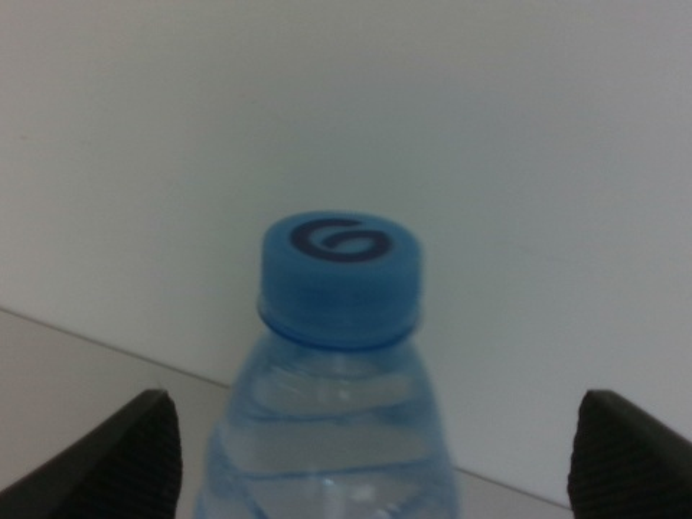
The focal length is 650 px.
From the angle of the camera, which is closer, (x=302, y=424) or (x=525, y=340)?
(x=525, y=340)

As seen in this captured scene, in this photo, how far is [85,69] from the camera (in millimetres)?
285

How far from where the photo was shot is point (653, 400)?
0.835ft

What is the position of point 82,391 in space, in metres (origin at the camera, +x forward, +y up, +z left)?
(0.327, -0.066, 0.132)

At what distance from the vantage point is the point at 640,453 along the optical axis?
3.75 inches

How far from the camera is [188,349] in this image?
34.0 cm

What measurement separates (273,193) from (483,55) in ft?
0.341

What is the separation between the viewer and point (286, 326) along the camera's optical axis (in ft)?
0.992

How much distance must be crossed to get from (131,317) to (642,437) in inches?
11.54

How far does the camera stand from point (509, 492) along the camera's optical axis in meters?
0.292

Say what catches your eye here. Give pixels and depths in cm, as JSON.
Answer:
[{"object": "blue cap", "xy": [339, 271], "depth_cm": 27.3}]

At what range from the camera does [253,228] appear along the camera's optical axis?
29.0 cm

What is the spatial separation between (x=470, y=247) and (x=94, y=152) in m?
0.179

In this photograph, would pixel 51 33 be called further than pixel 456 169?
Yes

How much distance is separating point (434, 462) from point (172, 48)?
21.5 centimetres

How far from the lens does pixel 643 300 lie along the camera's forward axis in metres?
0.239

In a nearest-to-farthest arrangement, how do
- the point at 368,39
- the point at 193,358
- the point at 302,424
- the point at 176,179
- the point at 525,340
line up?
1. the point at 368,39
2. the point at 525,340
3. the point at 176,179
4. the point at 302,424
5. the point at 193,358

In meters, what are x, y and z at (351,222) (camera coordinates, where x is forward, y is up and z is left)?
(0.268, 0.015, -0.002)
